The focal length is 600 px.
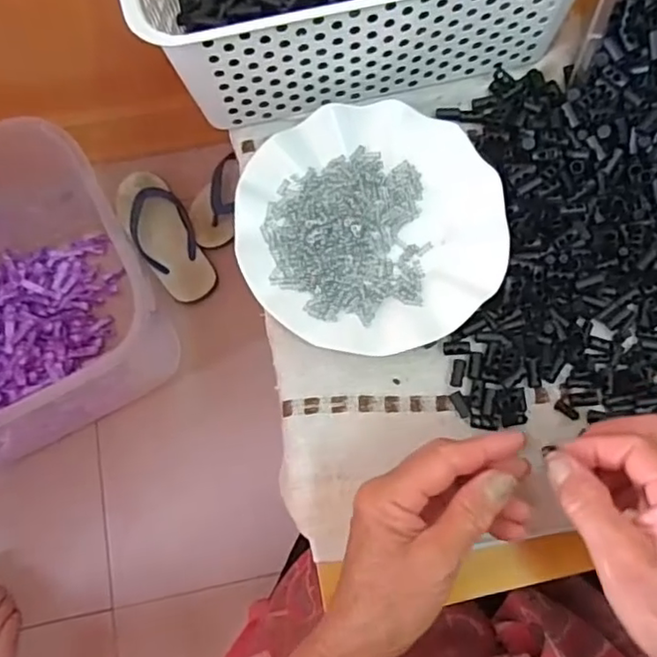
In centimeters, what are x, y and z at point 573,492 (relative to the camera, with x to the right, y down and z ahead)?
(13.0, 8.6, 30.6)

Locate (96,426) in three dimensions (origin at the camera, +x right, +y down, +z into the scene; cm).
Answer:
(-33.1, 14.3, 90.3)

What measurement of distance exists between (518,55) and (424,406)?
0.275 m

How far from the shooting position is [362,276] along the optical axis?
1.380 feet

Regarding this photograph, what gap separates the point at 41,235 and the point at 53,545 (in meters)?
0.473

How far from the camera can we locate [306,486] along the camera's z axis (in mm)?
398

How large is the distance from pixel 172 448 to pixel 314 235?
634mm

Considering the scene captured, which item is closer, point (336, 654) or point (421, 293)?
point (336, 654)

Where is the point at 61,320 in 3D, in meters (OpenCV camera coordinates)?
(-0.391, -0.011, 0.928)

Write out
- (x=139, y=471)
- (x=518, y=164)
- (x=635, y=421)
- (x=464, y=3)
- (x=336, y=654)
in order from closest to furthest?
(x=336, y=654)
(x=635, y=421)
(x=464, y=3)
(x=518, y=164)
(x=139, y=471)

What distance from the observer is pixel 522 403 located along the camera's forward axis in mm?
393

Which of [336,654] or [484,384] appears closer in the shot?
[336,654]

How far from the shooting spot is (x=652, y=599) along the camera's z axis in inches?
10.70

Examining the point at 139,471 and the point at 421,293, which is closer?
the point at 421,293

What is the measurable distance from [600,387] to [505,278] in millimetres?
97

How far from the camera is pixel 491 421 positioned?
1.285 ft

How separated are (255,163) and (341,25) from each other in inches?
4.34

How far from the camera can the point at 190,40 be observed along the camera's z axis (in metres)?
0.363

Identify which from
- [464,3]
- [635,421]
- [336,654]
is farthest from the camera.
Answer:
[464,3]

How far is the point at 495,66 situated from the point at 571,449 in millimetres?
295

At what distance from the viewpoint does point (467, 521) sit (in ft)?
1.011

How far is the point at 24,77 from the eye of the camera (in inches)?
31.81

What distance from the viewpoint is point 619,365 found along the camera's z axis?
1.291 feet
